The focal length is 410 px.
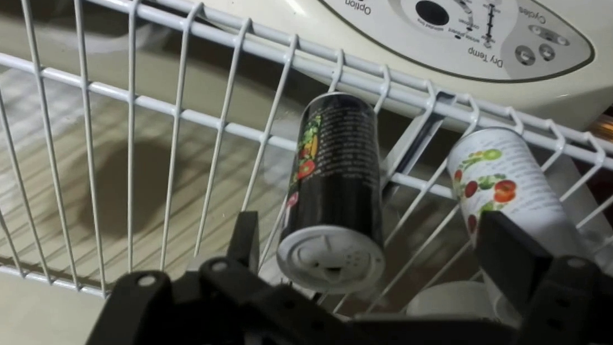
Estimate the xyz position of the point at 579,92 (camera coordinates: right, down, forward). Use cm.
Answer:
(26.6, -7.8, 40.9)

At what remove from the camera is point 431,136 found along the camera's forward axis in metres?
0.22

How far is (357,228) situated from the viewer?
0.475 feet

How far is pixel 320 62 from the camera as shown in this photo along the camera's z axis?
0.21 metres

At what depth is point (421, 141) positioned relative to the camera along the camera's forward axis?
22.9 cm

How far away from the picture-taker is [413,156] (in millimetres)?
237

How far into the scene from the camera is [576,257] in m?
0.12

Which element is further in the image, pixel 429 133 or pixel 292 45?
pixel 429 133

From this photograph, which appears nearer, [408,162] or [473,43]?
[408,162]

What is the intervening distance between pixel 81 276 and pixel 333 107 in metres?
0.36

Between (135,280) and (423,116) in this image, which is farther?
(423,116)

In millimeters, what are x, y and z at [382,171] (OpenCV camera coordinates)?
(46, 0, 252)

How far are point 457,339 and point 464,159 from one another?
0.437 feet

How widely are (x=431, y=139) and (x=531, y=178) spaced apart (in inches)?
2.44

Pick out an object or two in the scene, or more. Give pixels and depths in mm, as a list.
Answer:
- black can (335, 181): 158 mm

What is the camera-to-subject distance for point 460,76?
14.62 inches

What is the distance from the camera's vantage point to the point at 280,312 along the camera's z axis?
89 millimetres

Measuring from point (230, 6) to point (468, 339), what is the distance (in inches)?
14.07
